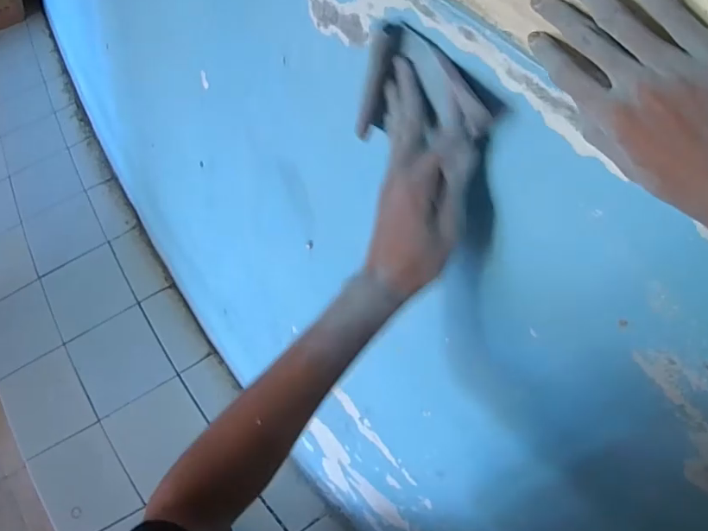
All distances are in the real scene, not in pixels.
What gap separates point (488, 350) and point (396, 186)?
18.4 centimetres

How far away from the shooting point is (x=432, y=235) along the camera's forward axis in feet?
1.174

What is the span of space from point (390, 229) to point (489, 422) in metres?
0.257

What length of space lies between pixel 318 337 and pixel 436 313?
0.169m

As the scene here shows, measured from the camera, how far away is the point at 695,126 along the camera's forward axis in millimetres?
189

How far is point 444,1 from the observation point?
31.7cm

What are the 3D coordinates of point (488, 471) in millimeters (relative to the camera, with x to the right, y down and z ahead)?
(149, 240, 566)

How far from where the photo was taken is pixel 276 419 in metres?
0.364

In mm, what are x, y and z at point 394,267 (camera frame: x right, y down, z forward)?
(28, 2, 368)

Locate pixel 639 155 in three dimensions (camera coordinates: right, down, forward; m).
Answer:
(0.130, -0.049, 0.214)

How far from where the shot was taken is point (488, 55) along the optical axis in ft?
1.011

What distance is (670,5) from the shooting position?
7.35 inches

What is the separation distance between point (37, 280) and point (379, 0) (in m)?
1.830

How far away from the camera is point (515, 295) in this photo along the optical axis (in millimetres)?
398

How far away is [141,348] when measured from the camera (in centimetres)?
165.3

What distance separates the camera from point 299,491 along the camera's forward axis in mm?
1482
